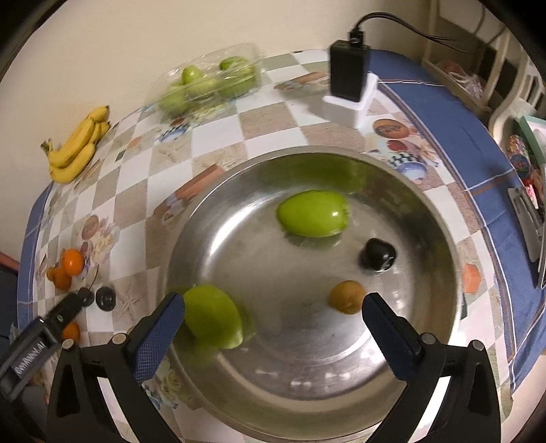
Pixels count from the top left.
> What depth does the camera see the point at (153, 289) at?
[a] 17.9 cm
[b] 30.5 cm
a
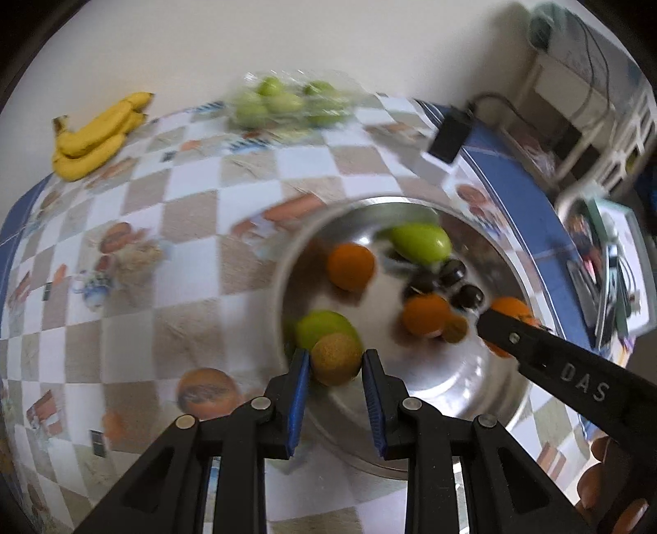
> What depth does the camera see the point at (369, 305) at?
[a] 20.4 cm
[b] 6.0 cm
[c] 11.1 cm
a
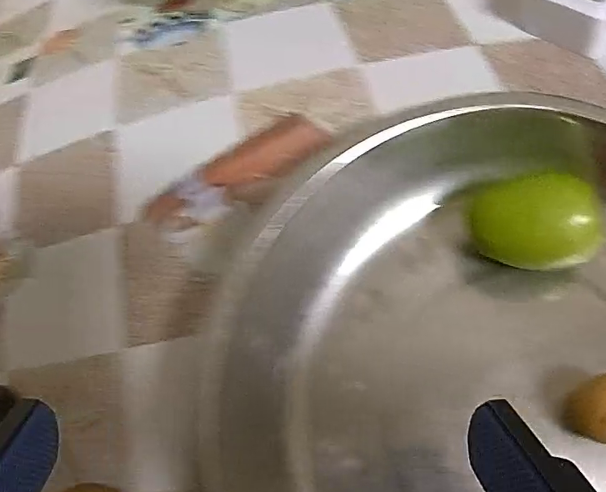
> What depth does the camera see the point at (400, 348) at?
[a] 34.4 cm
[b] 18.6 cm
b
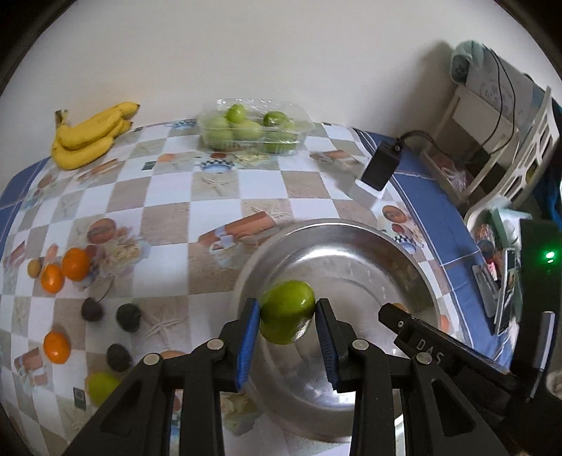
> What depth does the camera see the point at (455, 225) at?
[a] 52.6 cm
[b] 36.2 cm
b
